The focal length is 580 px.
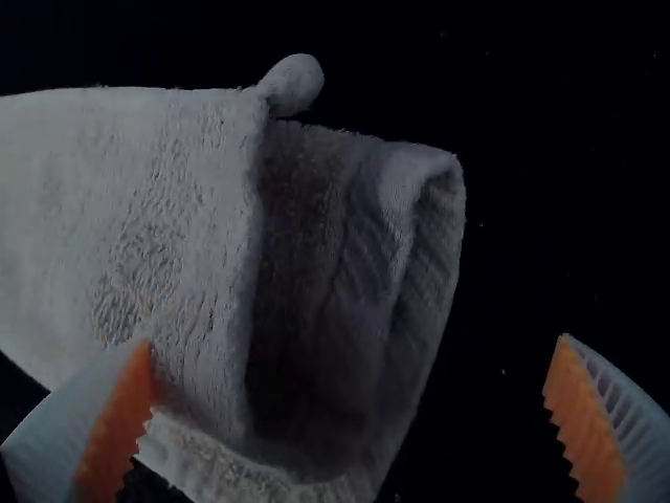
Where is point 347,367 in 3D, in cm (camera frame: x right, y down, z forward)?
(0.1, 2.3, 12.4)

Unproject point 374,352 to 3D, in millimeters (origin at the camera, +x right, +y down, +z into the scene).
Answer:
(7, 19, 122)

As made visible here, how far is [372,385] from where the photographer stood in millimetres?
124

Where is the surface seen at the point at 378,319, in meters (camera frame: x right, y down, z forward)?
(0.007, 0.012, 0.121)

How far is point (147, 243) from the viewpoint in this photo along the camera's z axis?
13.3 centimetres

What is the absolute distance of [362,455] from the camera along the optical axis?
0.419 feet

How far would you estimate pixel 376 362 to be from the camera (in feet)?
0.40

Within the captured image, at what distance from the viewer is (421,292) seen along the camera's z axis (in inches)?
4.81

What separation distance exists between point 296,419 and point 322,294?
3.0 centimetres

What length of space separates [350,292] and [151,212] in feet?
0.17

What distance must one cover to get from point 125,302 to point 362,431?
0.217 ft

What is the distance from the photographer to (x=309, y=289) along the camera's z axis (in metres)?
0.12

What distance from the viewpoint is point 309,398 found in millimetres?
127

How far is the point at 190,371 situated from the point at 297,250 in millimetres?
37

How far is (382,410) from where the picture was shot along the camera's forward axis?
126mm

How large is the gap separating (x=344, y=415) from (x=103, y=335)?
67mm

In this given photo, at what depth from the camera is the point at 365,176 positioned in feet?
0.39
